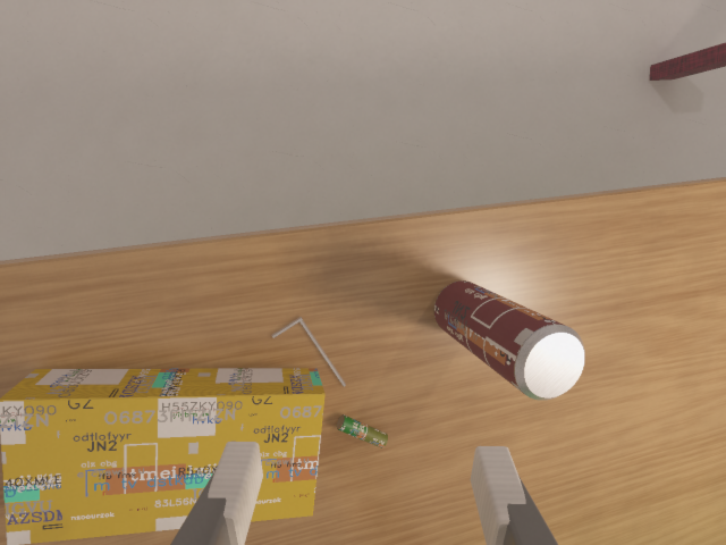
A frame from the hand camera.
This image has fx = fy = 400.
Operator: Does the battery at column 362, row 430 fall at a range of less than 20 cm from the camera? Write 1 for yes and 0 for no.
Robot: 0
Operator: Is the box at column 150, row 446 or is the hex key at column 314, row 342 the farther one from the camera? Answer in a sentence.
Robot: Of the box at column 150, row 446 and the hex key at column 314, row 342, the one farther from the camera is the hex key.
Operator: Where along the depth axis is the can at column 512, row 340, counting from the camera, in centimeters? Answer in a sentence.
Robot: In this image, the depth of the can at column 512, row 340 is roughly 26.7 cm.
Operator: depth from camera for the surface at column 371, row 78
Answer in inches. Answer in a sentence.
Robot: Looking through the camera, the surface at column 371, row 78 is about 39.1 in away.
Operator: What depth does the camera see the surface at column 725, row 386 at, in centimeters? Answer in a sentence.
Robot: Looking through the camera, the surface at column 725, row 386 is about 50.6 cm away.
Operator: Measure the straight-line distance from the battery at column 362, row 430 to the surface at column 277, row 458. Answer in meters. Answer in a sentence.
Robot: Taking depth into account, the battery at column 362, row 430 and the surface at column 277, row 458 are 0.086 m apart.
